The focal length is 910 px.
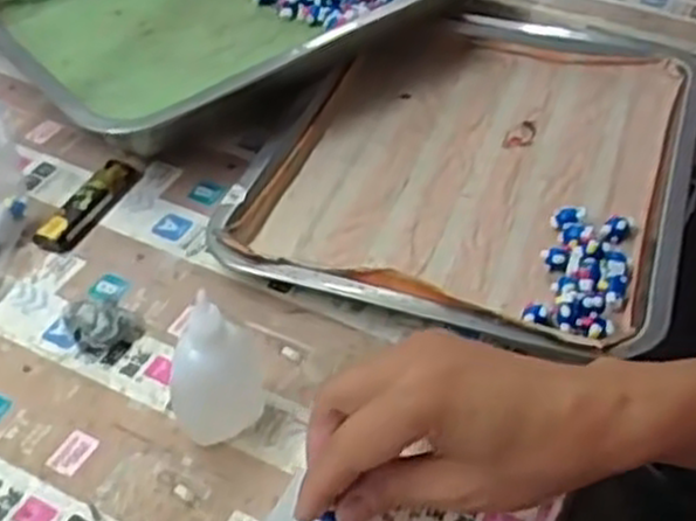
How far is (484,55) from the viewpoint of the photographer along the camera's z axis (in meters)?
0.664

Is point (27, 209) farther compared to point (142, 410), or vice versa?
point (27, 209)

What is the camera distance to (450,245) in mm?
538

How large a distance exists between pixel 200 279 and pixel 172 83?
17.8 centimetres

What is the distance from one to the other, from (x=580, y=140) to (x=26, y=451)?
38.4 centimetres

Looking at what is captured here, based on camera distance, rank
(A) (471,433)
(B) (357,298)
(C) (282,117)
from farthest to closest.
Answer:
(C) (282,117) > (B) (357,298) > (A) (471,433)

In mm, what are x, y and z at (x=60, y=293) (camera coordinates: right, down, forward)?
(-162, 19, 521)

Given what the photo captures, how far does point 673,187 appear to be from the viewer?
0.563 m

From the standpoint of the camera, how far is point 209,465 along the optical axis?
1.437 feet

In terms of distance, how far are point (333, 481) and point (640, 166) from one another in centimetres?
32.3

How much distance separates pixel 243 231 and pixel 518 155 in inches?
7.44

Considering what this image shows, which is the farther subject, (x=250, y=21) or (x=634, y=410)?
(x=250, y=21)

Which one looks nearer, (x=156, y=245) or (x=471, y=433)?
(x=471, y=433)

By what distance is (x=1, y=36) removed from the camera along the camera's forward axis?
1.997 ft

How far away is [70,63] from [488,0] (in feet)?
1.006

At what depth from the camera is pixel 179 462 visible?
0.440 meters

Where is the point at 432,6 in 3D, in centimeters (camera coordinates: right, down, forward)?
(6.2, -18.6, 66.4)

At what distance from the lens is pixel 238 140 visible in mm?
613

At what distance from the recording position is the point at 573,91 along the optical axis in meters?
0.631

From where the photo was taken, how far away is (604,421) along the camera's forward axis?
0.346 metres

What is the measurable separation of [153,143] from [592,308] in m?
0.278

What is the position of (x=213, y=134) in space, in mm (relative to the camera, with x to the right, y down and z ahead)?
(-90, -84, 611)

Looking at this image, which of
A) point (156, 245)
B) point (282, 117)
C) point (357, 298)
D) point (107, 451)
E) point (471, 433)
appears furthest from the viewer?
point (282, 117)
